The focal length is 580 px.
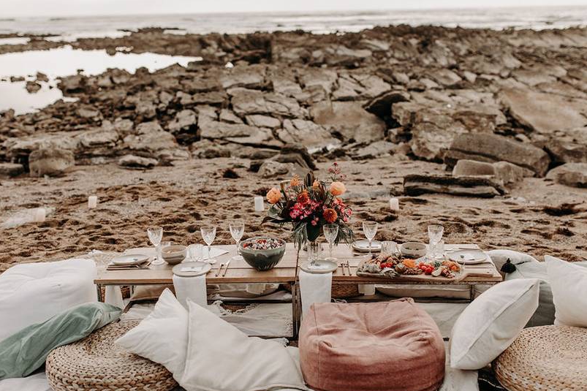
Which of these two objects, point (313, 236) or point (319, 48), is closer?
point (313, 236)

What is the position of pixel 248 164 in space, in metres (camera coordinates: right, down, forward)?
(-0.80, -0.55, 10.41)

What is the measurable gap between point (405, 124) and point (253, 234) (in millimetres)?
6813

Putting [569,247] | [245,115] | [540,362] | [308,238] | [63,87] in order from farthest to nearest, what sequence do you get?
[63,87] → [245,115] → [569,247] → [308,238] → [540,362]

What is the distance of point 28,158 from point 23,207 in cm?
247

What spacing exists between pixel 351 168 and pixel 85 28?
186ft

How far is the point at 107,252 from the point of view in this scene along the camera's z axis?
20.1 ft

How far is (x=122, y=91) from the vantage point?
53.1 ft

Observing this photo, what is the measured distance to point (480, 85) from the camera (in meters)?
17.1

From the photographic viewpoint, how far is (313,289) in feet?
13.6

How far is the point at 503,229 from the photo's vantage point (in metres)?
6.70

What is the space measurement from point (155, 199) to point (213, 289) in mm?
3470

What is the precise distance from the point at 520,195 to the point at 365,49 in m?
12.8

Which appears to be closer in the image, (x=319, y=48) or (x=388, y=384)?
(x=388, y=384)

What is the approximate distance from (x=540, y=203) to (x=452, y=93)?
872cm

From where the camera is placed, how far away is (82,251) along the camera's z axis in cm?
623

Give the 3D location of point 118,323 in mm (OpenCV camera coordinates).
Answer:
(-1235, 901, 4072)

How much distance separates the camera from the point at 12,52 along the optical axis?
3496 centimetres

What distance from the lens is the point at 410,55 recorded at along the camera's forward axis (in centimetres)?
2021

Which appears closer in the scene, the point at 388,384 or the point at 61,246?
the point at 388,384

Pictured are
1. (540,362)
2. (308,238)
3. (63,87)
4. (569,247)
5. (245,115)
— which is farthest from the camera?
(63,87)

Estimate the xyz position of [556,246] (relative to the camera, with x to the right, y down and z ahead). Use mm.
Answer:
(2764, 537, 6104)

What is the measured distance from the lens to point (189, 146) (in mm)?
12272
